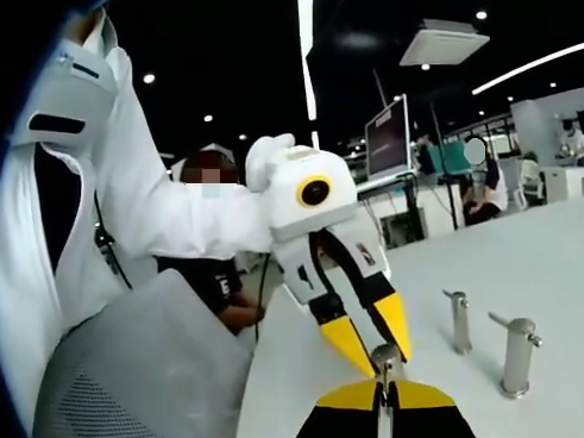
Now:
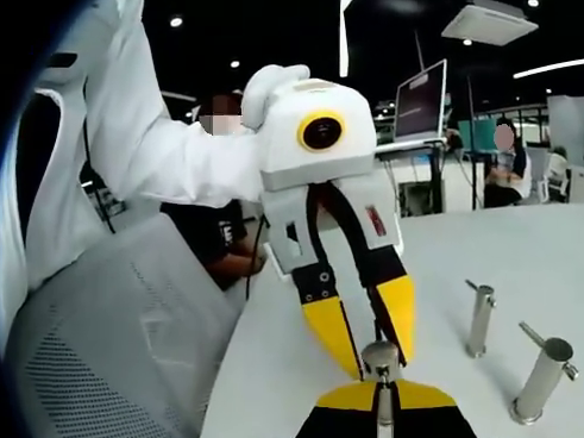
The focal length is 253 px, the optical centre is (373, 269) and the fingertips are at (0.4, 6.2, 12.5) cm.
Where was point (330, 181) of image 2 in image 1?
[324, 228]
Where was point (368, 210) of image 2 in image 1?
[358, 246]
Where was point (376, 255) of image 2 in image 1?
[370, 281]
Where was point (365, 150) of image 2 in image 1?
[349, 200]
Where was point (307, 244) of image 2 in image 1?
[316, 280]
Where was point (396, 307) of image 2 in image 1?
[392, 318]
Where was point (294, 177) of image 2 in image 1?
[297, 229]
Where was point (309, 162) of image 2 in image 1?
[308, 216]
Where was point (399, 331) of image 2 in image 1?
[396, 336]
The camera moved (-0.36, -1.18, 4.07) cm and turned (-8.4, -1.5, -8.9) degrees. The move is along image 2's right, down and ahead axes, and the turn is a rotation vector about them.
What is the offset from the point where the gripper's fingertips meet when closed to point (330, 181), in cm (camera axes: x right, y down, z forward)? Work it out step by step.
Same point in image 1: (324, 228)
Lens distortion: small
Corrected for the turn = (324, 228) rotated by (8.4, 1.5, 8.9) degrees = (339, 182)
Shift in x = 339 − 330 = 9 px, too small to triangulate
Depth by eye ≈ 16.3 cm
Right of the camera ≈ -3.0 cm
Down from the camera ≈ -6.0 cm
Offset = (right, down, depth) − fingertips = (-3.0, -6.0, 16.3) − (0.4, 6.2, 12.5) = (-3.4, -12.2, 3.8) cm
Between the fingers? no
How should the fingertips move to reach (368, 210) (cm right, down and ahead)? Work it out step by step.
Same point in image 1: (358, 246)
Lens distortion: small
Corrected for the turn = (358, 246) rotated by (8.4, 1.5, 8.9) degrees = (371, 206)
Shift in y = 206 − 210 = -4 px, too small to triangulate
Depth by eye ≈ 16.1 cm
Right of the camera ≈ -0.4 cm
Down from the camera ≈ -3.9 cm
Offset = (right, down, depth) − fingertips = (-0.4, -3.9, 16.1) − (0.4, 6.2, 12.5) = (-0.8, -10.1, 3.6) cm
Between the fingers? no
